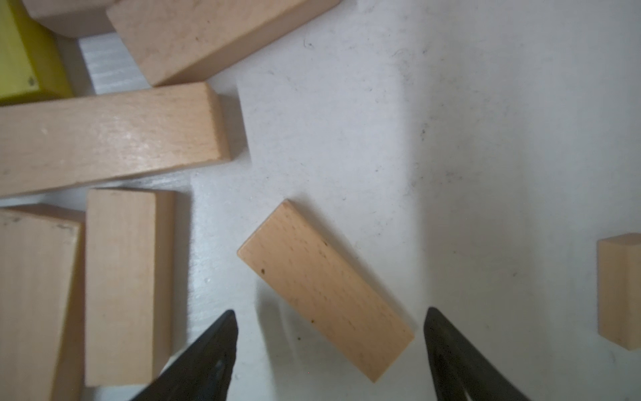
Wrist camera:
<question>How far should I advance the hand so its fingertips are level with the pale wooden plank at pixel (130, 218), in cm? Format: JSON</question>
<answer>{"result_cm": 1.7}</answer>
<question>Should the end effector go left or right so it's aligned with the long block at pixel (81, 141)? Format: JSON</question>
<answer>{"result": "left"}</answer>
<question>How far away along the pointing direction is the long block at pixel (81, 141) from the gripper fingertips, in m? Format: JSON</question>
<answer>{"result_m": 0.026}</answer>
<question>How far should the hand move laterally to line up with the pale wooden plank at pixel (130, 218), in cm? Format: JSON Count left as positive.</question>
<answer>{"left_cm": 8.2}</answer>
